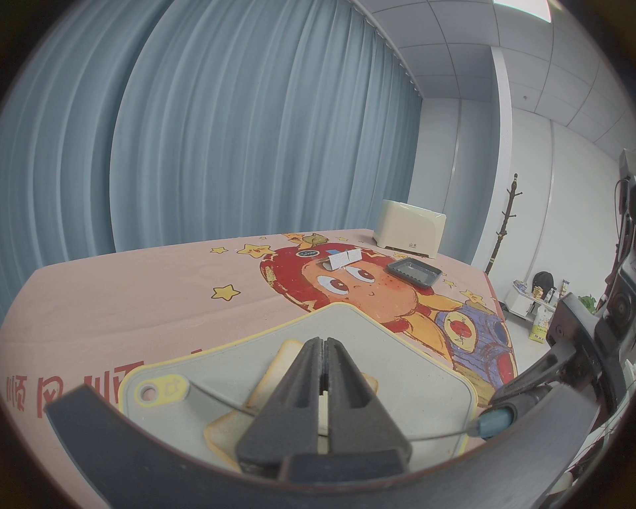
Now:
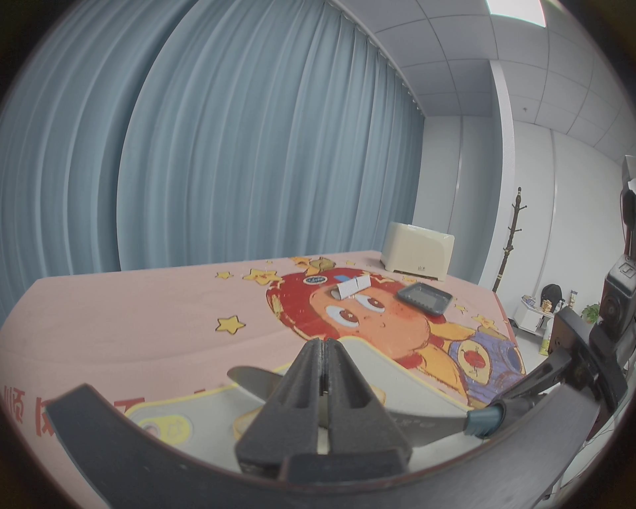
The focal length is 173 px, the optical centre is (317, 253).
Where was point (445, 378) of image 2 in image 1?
[430, 343]
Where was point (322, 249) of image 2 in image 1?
[315, 228]
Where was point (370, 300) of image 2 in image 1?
[360, 272]
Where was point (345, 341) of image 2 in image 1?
[335, 306]
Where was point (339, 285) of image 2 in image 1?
[330, 258]
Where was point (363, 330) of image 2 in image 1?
[352, 297]
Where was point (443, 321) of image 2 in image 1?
[431, 293]
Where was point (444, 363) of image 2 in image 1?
[430, 330]
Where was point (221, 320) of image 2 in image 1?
[217, 289]
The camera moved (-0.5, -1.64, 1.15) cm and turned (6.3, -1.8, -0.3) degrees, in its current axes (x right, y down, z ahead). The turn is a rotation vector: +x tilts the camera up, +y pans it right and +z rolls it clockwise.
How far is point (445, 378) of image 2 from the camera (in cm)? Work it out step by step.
Match in image 1: (430, 343)
Lens distortion: too large to triangulate
Depth ≈ 14.4 cm
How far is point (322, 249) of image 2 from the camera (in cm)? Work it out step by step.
Match in image 1: (315, 228)
Lens distortion: small
Without the rotation = (315, 228) rotated by (-6.3, 1.8, 0.3) degrees = (321, 247)
Parallax in y = 247 − 249 = -2 px, too small to triangulate
Depth ≈ 132.8 cm
